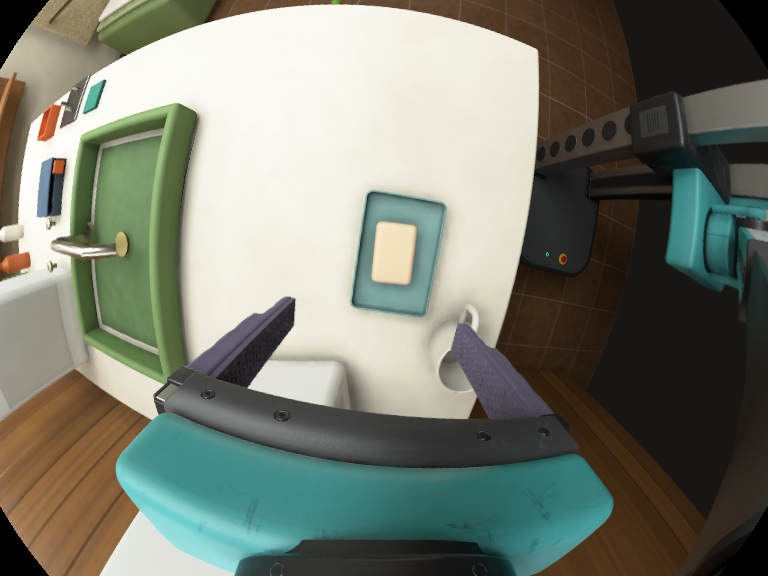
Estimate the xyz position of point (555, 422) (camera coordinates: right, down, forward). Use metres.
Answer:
(0.062, 0.048, 0.073)

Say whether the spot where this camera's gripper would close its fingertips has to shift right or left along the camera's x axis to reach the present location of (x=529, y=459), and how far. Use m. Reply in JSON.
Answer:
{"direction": "right", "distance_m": 0.049}

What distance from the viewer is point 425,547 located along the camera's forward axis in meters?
0.029

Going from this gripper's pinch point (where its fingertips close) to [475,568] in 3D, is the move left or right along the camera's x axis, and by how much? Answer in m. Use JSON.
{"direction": "right", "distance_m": 0.021}

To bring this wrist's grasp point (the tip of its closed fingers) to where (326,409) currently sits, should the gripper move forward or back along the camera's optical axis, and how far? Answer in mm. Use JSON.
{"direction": "back", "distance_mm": 136}

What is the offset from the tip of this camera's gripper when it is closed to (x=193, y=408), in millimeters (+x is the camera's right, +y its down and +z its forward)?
(-46, 4, -152)

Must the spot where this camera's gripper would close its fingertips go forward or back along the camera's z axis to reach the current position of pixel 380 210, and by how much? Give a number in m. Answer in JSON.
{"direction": "forward", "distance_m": 0.179}

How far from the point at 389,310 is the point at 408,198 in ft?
0.569

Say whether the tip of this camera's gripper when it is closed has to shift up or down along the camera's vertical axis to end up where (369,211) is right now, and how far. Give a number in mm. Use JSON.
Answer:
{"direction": "up", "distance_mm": 143}

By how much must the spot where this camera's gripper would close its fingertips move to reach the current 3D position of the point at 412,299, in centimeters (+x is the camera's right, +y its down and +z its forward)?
(5.2, -1.1, 21.2)

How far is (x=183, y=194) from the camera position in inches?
14.58

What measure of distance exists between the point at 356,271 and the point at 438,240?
13.2 centimetres

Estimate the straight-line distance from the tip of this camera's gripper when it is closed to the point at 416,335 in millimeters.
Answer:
244

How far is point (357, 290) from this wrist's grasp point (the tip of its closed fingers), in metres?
0.212

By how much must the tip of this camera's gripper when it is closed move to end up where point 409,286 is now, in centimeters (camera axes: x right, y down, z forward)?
(4.6, -3.2, 20.7)

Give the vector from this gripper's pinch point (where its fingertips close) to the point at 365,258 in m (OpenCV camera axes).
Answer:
(-0.022, -0.074, 0.196)

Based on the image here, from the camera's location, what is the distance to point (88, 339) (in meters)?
0.370

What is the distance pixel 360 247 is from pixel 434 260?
0.113m

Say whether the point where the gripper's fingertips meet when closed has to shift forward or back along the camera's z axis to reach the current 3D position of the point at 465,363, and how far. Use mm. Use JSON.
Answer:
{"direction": "back", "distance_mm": 30}

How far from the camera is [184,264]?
15.81 inches
